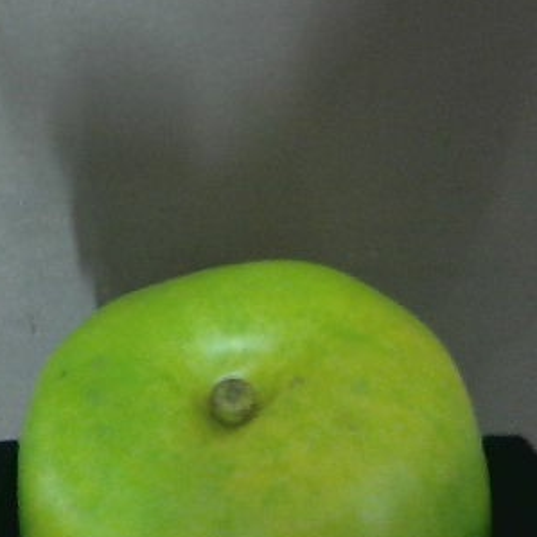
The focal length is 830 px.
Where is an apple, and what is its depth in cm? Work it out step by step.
Location: (246, 426)
Edges: (26, 426), (476, 426)
Size in the image = 476 - 26 = 450 px
Real size ≈ 7.2 cm
Depth = focal length × real size / size in the image = 830 × 7.2 / 450 = 13.3 cm
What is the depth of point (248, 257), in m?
0.174
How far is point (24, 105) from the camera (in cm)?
16.4
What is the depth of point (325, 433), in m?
0.121
